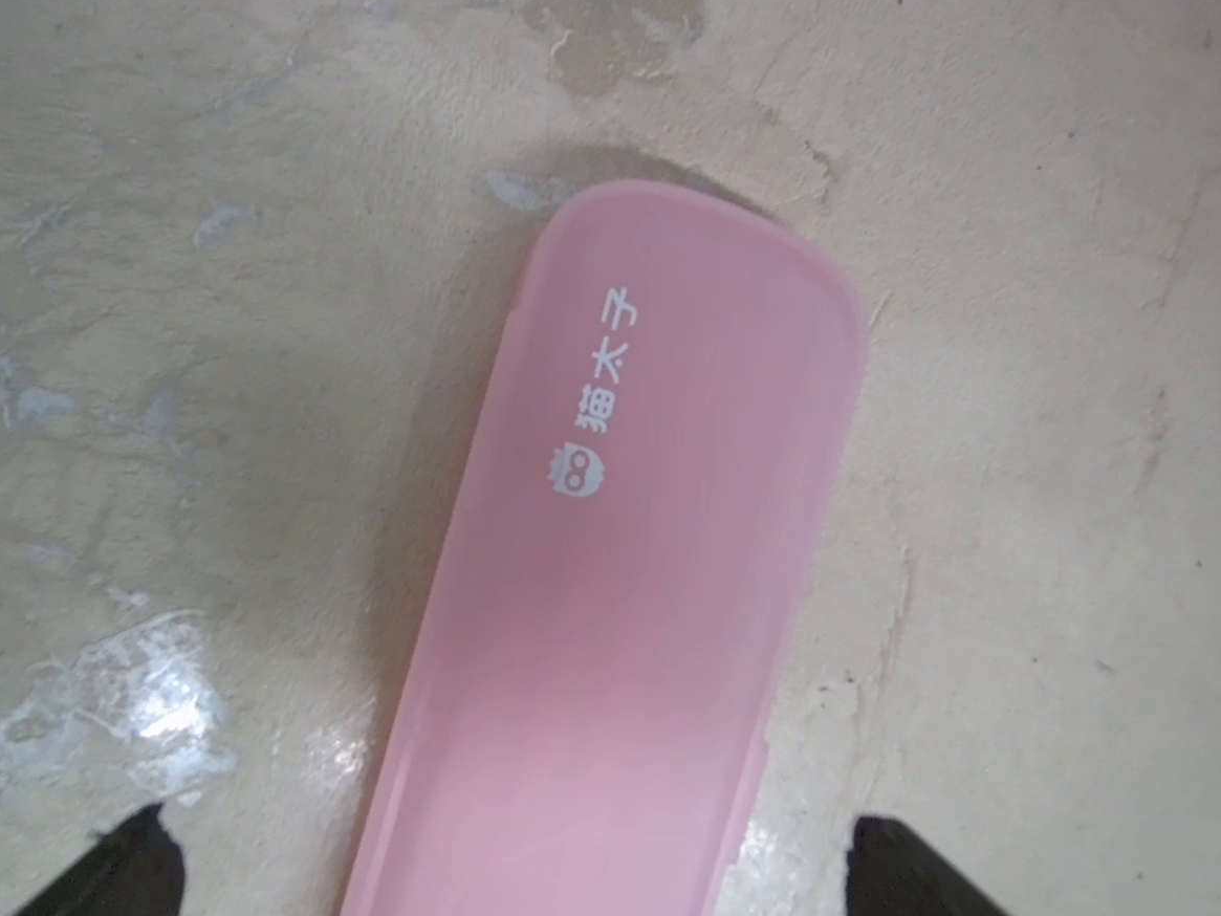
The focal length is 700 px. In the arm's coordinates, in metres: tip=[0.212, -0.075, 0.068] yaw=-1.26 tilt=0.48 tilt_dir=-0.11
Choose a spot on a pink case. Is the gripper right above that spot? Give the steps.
Pink case: at (576, 748)
Where the gripper would land: (484, 732)
Gap right in the image: about 0.018 m
Gap up in the image: about -0.005 m
Image right, in the arm's axes = (cos(yaw), sin(yaw)) = (cos(-1.26), sin(-1.26)) = (0.306, -0.952)
Image up, in the arm's axes = (-sin(yaw), cos(yaw)) = (0.952, 0.306)
Move = gap right * image right + gap up * image up = 0.018 * (0.306, -0.952) + (-0.005) * (0.952, 0.306) = (0.001, -0.019) m
Target = tip + move = (0.212, -0.075) + (0.001, -0.019) = (0.213, -0.094) m
Length of the move = sqrt(0.001^2 + (-0.019)^2) = 0.019 m
Lined up (within 0.02 m)? 0.019 < 0.02, so yes
